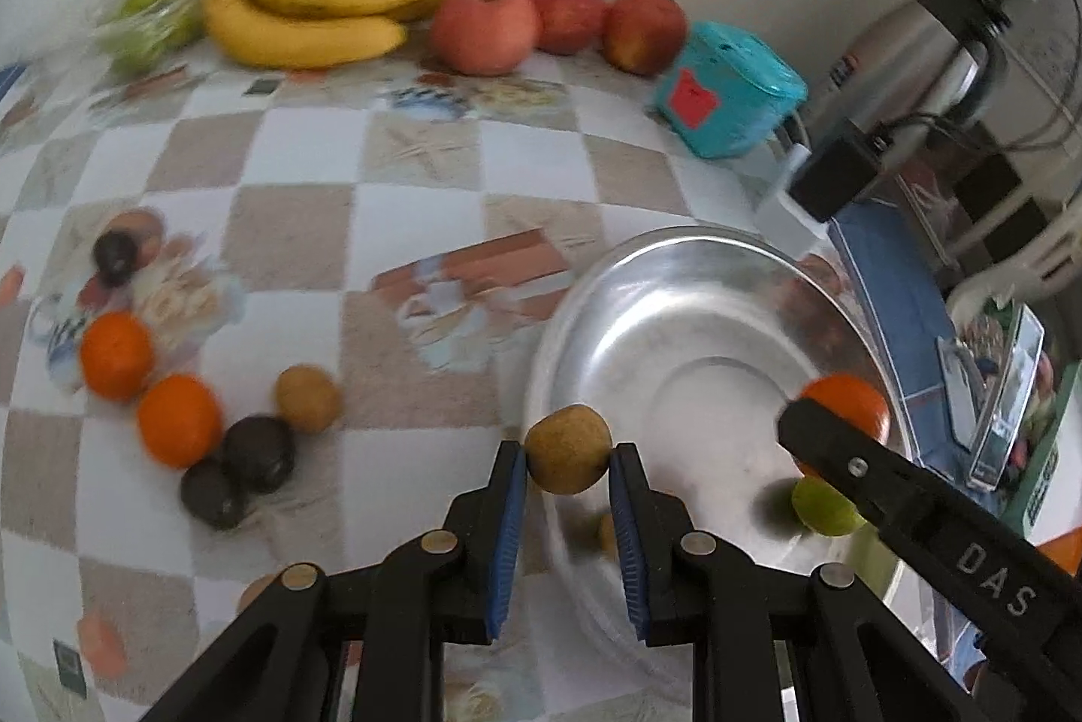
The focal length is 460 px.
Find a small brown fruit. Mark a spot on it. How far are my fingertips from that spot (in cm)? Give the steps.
Where the fingertips would meet: at (560, 453), depth: about 13.1 cm
Small brown fruit: at (567, 447), depth: about 11.9 cm
Forward = object depth - fingertip depth = 11.9 - 13.1 = -1.2 cm
Right of the fingertips: about 0.2 cm
Down from the fingertips: about -0.5 cm
Total distance = sqrt(forward^2 + right^2 + down^2) = sqrt((-1.2)^2 + 0.2^2 + (-0.5)^2) = 1.3 cm
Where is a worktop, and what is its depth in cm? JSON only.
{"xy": [434, 165], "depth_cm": 23.2}
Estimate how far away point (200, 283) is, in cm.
16.5
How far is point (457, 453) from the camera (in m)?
0.176
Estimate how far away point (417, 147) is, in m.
0.234
